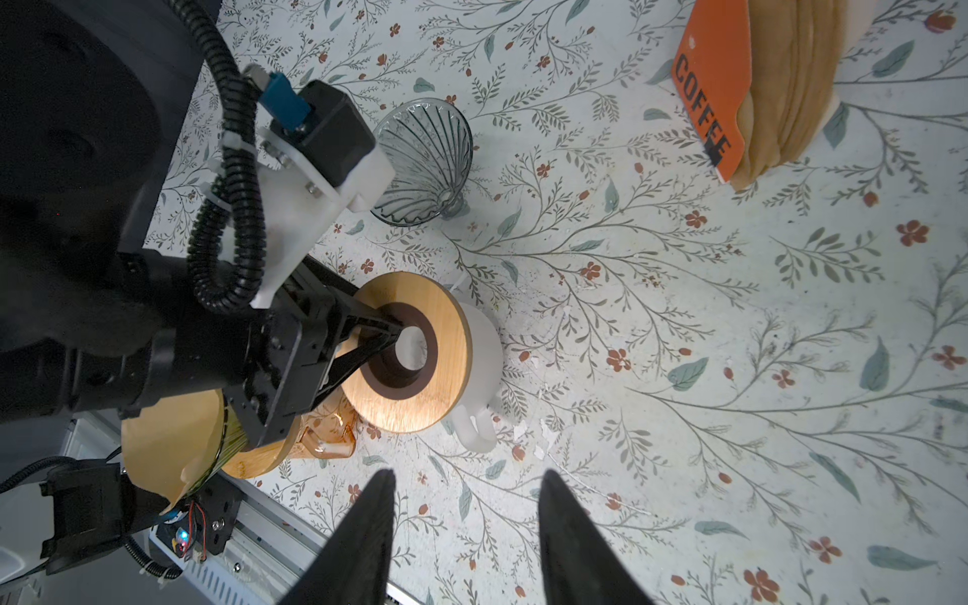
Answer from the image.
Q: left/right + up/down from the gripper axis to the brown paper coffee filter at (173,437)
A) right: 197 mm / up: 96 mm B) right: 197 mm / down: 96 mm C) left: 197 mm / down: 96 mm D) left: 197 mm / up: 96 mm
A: C) left: 197 mm / down: 96 mm
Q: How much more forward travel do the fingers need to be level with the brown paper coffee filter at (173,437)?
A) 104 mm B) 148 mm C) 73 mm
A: A) 104 mm
